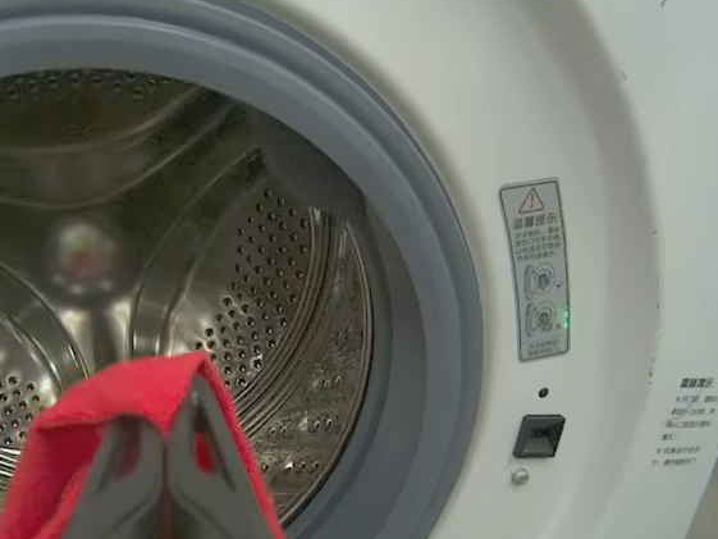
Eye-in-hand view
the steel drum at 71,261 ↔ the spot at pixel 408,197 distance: 33.8 cm
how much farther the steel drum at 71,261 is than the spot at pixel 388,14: 24.9 cm
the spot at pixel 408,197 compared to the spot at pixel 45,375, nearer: The spot at pixel 408,197
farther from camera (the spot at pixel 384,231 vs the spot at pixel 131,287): The spot at pixel 131,287
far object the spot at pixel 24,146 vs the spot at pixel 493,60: The spot at pixel 24,146
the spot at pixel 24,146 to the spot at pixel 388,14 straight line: 32.0 cm
